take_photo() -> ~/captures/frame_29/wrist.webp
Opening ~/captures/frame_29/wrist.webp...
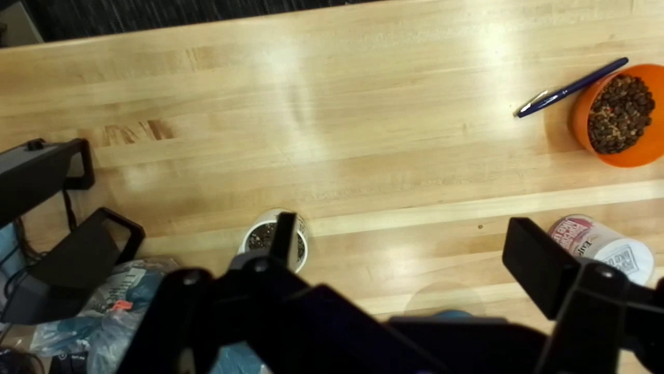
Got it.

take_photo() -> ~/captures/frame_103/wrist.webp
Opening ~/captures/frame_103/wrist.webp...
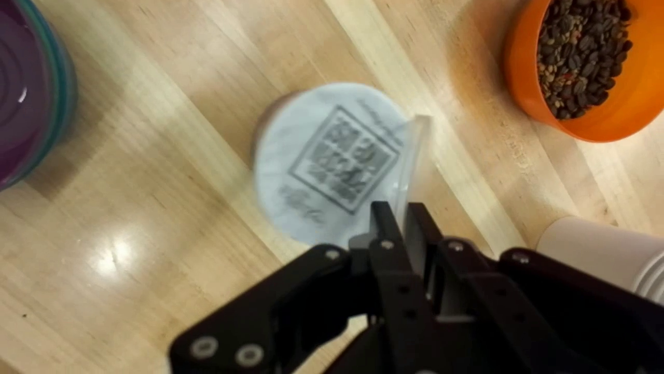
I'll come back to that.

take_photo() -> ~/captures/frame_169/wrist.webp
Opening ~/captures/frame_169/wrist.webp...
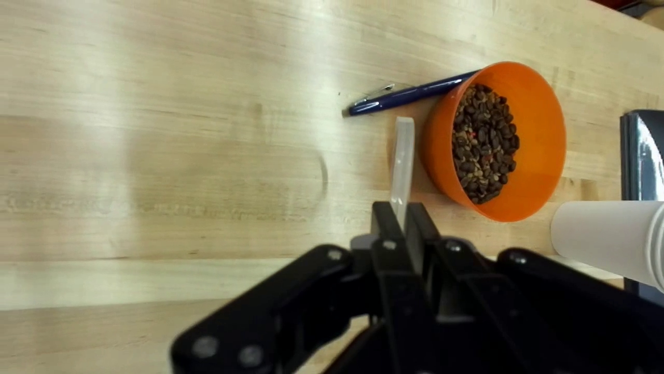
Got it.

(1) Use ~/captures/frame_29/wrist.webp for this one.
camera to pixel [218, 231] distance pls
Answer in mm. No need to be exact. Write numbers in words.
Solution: five hundred twenty-six millimetres
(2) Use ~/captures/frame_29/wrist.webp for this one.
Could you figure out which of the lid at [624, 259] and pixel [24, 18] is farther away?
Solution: pixel [24, 18]
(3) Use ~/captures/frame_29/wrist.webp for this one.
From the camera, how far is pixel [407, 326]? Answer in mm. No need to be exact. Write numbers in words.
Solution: ninety-two millimetres
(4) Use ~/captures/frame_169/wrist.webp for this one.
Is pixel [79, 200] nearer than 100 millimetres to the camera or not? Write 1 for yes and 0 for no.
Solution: 0
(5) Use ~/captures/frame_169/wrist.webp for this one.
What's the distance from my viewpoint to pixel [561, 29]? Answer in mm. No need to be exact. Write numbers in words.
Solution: three hundred sixty-seven millimetres
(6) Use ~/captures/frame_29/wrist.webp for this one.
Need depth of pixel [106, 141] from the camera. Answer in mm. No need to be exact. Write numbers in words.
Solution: four hundred ninety-one millimetres
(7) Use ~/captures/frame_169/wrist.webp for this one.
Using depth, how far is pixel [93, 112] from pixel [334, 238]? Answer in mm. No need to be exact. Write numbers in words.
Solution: one hundred seventy-three millimetres
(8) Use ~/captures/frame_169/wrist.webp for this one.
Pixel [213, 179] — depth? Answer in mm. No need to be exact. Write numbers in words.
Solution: two hundred forty-seven millimetres
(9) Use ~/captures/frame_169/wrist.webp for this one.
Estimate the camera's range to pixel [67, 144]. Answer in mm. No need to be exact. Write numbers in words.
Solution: two hundred sixteen millimetres
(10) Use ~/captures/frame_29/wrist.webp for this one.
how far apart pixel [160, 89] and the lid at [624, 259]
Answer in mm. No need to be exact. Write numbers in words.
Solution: five hundred eighty-nine millimetres
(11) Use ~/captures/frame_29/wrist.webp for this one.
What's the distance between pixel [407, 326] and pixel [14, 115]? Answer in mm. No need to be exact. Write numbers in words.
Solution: five hundred eighty-four millimetres
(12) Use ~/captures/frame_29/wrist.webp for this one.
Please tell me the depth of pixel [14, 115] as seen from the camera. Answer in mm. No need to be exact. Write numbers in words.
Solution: four hundred eighty millimetres
